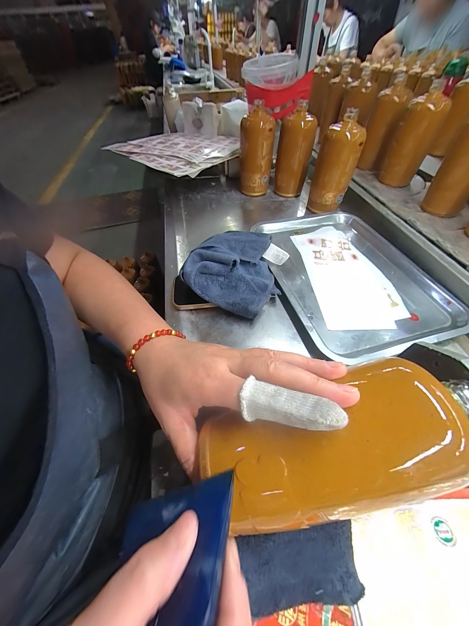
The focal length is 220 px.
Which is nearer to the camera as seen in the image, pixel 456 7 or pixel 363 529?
pixel 363 529

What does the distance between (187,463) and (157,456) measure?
0.09 metres

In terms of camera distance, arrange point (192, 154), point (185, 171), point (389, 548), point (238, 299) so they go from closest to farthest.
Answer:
point (389, 548) < point (238, 299) < point (185, 171) < point (192, 154)

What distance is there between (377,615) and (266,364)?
0.21 m

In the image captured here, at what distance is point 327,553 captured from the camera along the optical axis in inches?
6.54

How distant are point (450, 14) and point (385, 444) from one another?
287.8cm

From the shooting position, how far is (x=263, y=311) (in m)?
0.37

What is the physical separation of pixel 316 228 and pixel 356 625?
0.56 meters

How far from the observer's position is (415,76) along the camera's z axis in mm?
1063

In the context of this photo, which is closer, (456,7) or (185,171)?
(185,171)

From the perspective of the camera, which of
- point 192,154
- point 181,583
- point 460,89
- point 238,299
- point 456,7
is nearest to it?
point 181,583

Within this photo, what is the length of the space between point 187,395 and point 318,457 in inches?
3.59

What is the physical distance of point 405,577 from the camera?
0.18 meters

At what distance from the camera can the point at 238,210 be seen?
59.0 centimetres

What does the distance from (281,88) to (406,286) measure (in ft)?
1.93

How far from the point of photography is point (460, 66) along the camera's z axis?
0.89m

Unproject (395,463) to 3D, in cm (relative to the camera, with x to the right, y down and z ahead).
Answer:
(8.7, 8.1, 12.2)

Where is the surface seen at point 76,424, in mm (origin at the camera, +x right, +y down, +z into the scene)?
(-114, 80, 161)

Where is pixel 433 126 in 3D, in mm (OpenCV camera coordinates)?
(459, -431, 519)

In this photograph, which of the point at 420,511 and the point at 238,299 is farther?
the point at 238,299

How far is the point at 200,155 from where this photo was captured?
1.960ft

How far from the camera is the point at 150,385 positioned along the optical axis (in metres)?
0.18

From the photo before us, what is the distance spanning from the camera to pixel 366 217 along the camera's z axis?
511mm
